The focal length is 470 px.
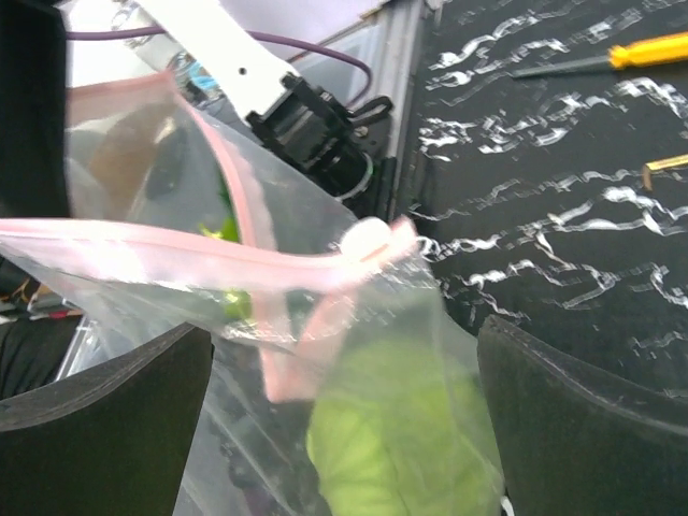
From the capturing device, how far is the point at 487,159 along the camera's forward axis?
443 mm

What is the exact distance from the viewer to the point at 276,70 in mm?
409

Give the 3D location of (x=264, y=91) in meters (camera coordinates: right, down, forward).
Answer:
(-0.070, -0.146, 0.412)

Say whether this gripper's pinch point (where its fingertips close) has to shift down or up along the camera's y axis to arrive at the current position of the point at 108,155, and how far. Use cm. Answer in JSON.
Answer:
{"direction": "up", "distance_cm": 6.5}

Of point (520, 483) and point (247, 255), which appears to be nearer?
point (520, 483)

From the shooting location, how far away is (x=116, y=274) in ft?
0.413

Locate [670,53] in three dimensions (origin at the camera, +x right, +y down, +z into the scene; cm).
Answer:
(26.2, -16.4, 36.8)

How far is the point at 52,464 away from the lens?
69 millimetres

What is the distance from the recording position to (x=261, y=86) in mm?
411

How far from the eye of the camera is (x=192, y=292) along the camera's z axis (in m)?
0.132

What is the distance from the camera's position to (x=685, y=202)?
1.054 ft

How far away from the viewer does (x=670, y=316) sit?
29.5 cm

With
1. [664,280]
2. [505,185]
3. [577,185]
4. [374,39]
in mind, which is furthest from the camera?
[374,39]

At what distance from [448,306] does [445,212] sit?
0.099 metres

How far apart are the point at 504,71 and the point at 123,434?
0.503m

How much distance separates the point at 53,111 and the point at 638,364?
33.9 cm

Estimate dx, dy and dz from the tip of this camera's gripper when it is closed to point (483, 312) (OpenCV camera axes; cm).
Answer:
(11.2, 2.3, 22.4)

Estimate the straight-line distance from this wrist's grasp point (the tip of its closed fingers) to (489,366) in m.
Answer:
0.046

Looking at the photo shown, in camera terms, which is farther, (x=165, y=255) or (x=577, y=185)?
(x=577, y=185)

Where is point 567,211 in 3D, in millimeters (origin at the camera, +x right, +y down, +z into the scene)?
(179, -37, 371)

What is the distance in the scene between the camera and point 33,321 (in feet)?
3.110

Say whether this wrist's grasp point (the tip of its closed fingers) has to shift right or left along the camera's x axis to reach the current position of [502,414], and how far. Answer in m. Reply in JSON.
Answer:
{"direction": "right", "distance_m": 0.042}

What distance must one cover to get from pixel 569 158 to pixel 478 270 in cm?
12.2

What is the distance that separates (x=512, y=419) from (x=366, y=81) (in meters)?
0.588

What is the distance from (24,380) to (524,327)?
0.939 meters

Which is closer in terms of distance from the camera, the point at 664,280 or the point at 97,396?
the point at 97,396

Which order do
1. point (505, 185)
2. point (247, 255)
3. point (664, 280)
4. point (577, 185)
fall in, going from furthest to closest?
point (505, 185) > point (577, 185) > point (664, 280) > point (247, 255)
